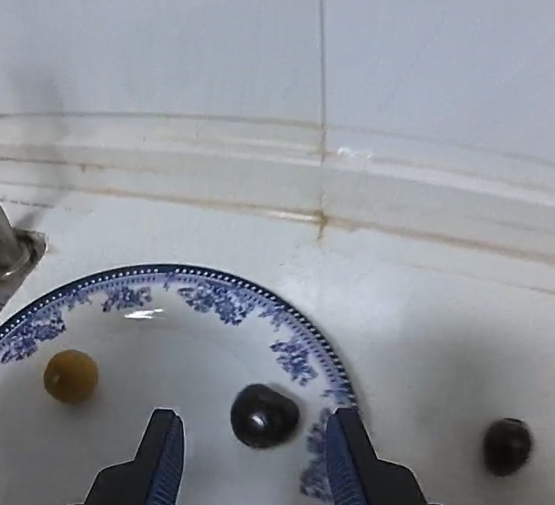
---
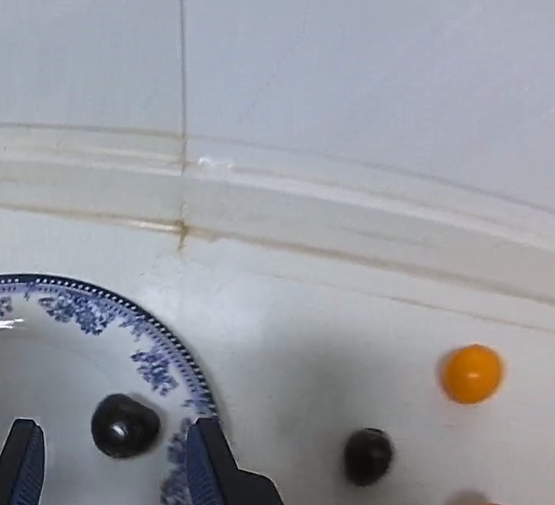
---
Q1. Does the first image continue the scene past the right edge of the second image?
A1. no

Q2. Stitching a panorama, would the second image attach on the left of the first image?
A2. no

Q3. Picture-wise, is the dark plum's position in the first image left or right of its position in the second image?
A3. right

